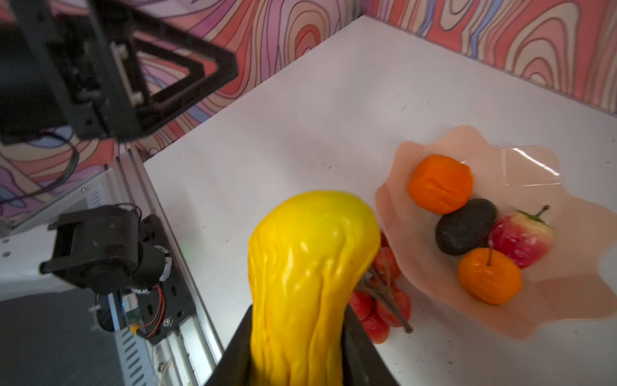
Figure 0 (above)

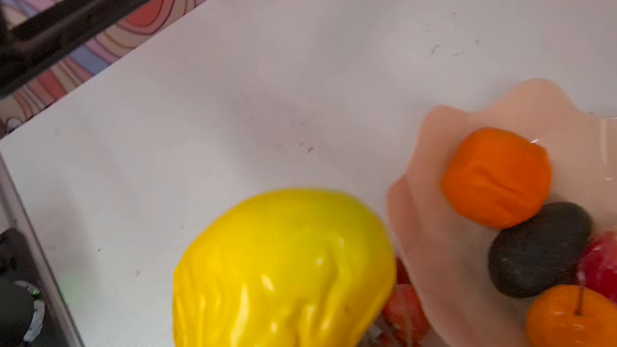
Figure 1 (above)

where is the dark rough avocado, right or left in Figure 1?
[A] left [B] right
[B]
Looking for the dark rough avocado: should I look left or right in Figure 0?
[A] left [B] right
[B]
